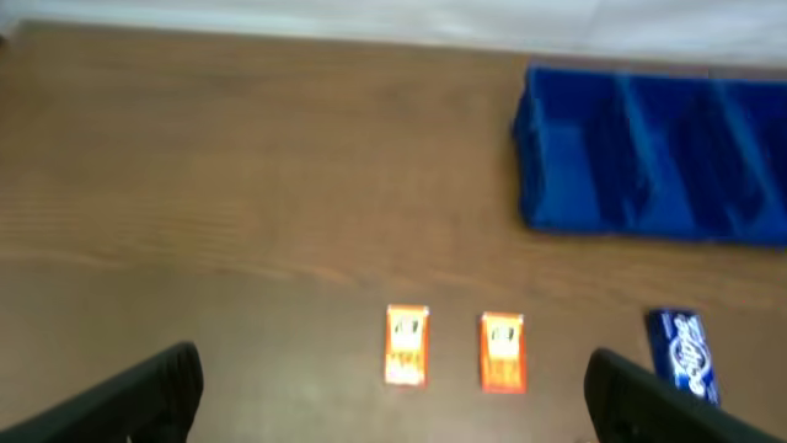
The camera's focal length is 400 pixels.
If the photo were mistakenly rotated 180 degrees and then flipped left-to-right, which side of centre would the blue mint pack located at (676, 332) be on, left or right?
Right.
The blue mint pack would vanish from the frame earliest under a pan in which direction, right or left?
Left.
